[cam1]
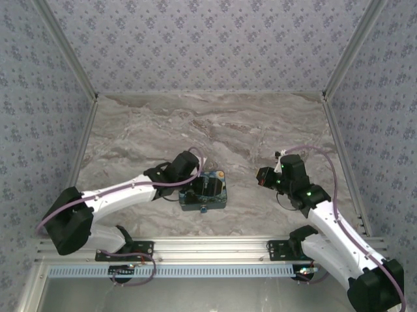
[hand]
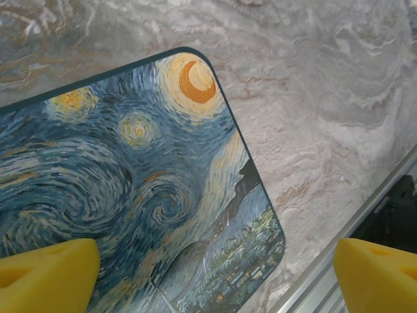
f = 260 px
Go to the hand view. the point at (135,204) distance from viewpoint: 10.2 cm
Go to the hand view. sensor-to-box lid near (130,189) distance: 10.1 cm
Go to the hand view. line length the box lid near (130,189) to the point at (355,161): 32.8 cm
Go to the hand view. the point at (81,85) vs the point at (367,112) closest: the point at (81,85)
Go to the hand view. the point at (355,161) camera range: 33.7 cm
